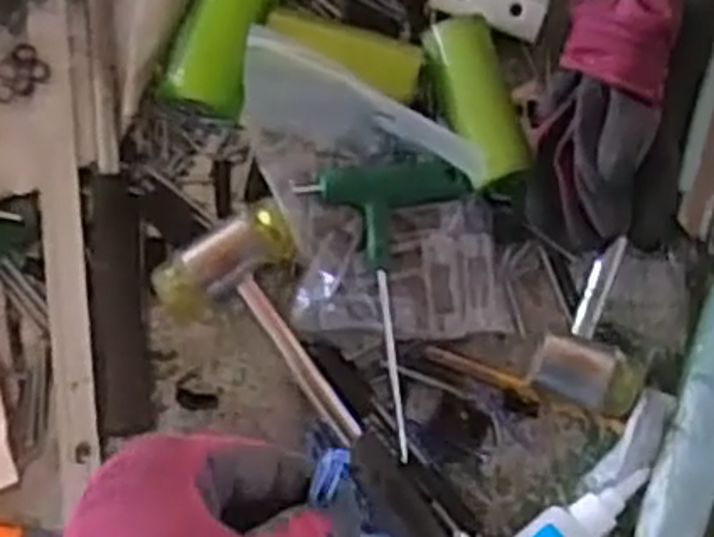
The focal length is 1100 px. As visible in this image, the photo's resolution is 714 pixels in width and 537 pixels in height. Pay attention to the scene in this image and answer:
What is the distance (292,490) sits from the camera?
0.446 m

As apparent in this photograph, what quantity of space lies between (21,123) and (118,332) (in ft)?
0.393

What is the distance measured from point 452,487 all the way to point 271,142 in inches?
8.03

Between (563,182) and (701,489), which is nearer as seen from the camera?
(701,489)

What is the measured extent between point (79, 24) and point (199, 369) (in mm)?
192

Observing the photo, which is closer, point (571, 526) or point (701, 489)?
point (701, 489)

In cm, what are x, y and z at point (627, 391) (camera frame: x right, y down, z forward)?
(13.8, 6.3, 55.9)

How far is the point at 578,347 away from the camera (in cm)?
55.8

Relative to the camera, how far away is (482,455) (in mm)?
587

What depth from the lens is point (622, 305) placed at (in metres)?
0.597

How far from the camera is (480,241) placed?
1.916 ft

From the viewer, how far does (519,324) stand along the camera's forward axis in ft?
1.938

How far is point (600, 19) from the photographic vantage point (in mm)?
557

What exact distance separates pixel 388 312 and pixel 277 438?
0.092 metres

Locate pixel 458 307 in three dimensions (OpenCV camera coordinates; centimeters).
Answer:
(5.4, 2.0, 58.1)

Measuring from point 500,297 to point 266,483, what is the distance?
0.659 feet

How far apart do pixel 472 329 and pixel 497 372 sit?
2.8cm

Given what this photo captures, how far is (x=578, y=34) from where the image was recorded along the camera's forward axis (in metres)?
0.564

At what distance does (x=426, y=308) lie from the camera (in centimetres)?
58.3

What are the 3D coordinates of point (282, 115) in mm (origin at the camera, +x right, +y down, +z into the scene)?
(-41, -84, 611)

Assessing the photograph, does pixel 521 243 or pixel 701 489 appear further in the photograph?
pixel 521 243
